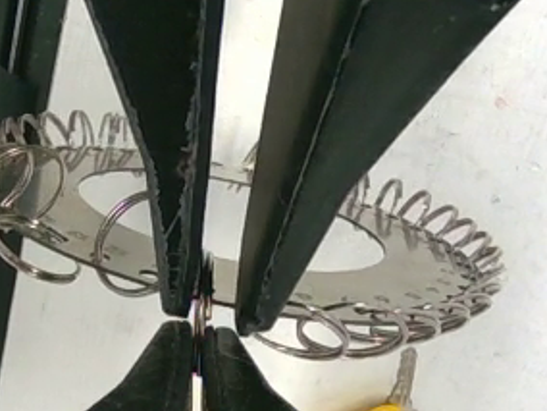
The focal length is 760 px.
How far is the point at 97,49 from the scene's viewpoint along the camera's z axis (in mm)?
335

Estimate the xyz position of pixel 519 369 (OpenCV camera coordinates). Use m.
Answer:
(0.119, 0.080, 0.374)

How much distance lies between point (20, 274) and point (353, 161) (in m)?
0.296

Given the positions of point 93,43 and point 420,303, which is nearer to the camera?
point 420,303

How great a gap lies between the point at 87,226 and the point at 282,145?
67mm

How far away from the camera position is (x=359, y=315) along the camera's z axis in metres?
0.164

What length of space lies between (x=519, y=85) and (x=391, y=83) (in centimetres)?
26.6

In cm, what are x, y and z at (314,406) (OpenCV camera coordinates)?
(2.0, 10.1, 38.0)

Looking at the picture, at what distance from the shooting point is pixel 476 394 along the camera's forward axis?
37.8 centimetres

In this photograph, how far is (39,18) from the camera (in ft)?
1.103

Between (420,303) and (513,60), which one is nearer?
(420,303)

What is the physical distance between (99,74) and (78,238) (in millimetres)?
193

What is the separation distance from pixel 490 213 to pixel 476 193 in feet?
0.037

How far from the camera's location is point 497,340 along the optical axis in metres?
0.370

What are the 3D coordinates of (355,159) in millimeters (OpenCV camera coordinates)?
(11, -6, 102)

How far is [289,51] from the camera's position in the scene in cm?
12.0

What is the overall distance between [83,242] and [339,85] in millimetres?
86

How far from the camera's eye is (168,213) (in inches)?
4.31

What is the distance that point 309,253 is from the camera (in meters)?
0.118

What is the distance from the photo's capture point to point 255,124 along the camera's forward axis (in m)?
0.343
